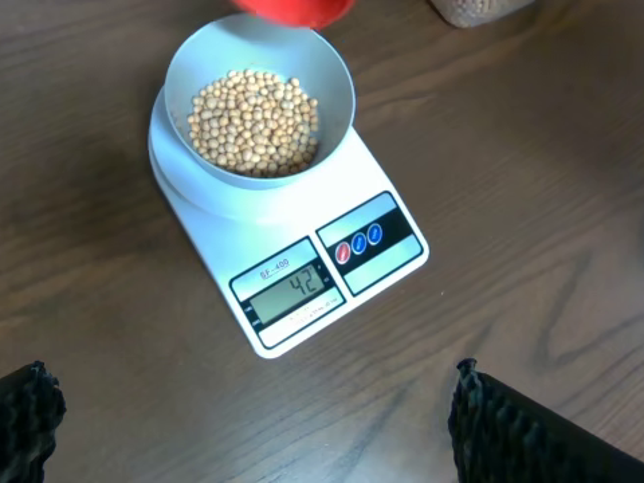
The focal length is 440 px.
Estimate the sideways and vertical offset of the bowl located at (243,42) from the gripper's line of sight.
11 millimeters to the left and 64 millimeters up.
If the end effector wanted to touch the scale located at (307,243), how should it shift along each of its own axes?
35 millimeters to the right, 68 millimeters down and 212 millimeters forward.
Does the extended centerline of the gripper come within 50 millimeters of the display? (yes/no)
No.
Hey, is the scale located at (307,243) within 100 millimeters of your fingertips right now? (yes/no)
No.
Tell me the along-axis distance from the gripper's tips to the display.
195 millimeters.
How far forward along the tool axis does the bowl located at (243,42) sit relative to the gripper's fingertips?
260 millimeters.
